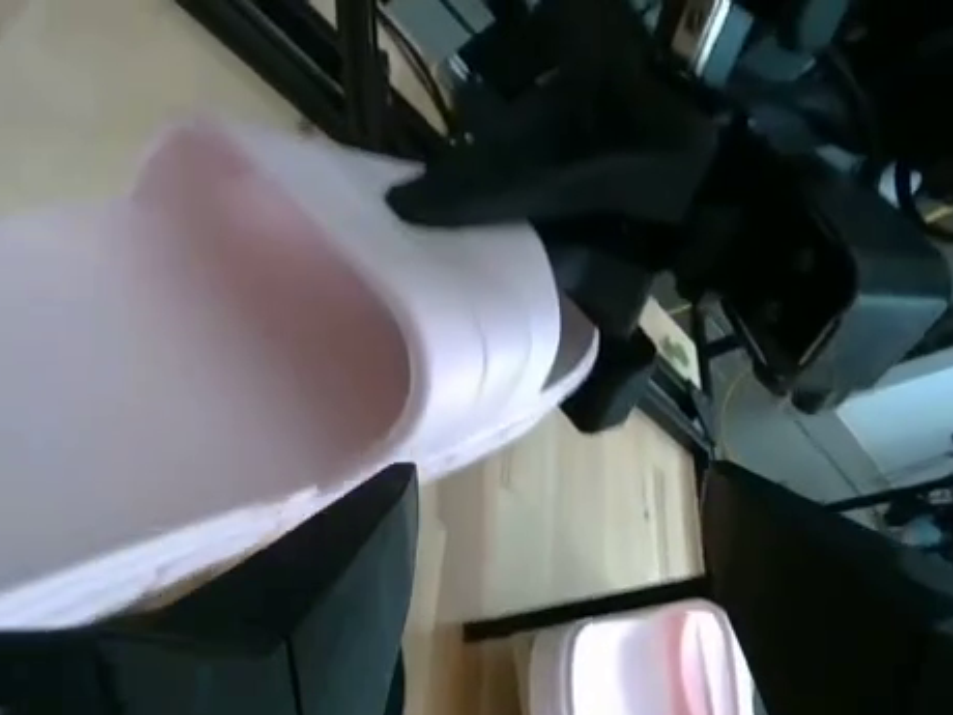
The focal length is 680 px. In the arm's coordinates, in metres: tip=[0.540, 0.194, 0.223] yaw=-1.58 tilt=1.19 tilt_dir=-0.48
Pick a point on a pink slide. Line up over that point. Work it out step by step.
Pink slide: pixel (150, 448)
Spot straight below the gripper: (47, 672)
Gap right in the image ≈ -0.038 m, after correcting for the viewing angle (in raw pixels, the point is right of the landing spot)
Gap up in the image ≈ 0.020 m
Image right, in the arm's axes = (cos(yaw), sin(yaw)) = (cos(-1.58), sin(-1.58)) = (-0.009, -1.000)
Image up, in the arm's axes = (-sin(yaw), cos(yaw)) = (1.000, -0.009)
Move = gap right × image right + gap up × image up = -0.038 × (-0.009, -1.000) + 0.020 × (1.000, -0.009) = (0.020, 0.038) m
Target = tip + move = (0.540, 0.194) + (0.020, 0.038) = (0.560, 0.232) m
Length of the move = √(0.020² + 0.038²) = 0.043 m
Already lined up (within 0.02 m)? 0.043 ≥ 0.02, so no
